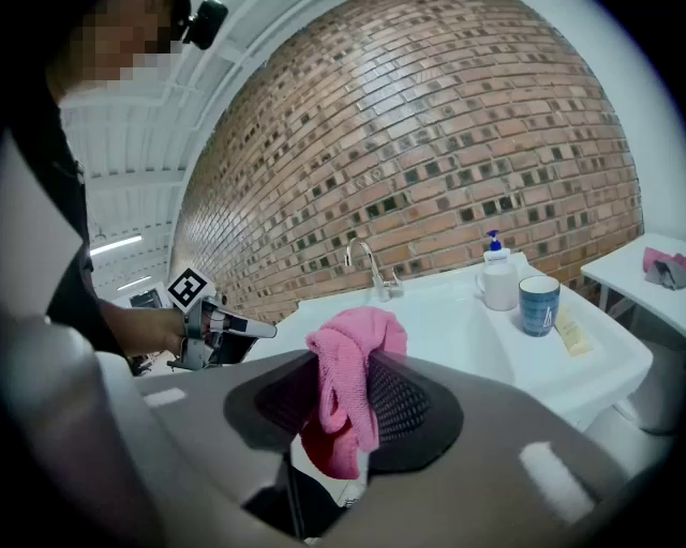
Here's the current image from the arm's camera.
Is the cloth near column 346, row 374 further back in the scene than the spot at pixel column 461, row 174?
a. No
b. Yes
a
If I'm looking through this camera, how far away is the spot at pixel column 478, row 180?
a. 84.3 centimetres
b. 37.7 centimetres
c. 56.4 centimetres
b
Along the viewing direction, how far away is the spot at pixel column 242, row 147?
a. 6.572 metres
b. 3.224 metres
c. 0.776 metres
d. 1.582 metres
c
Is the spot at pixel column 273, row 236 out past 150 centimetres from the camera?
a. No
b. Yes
a
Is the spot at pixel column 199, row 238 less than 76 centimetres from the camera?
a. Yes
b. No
b
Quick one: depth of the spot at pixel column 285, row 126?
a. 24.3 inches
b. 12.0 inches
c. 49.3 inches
a
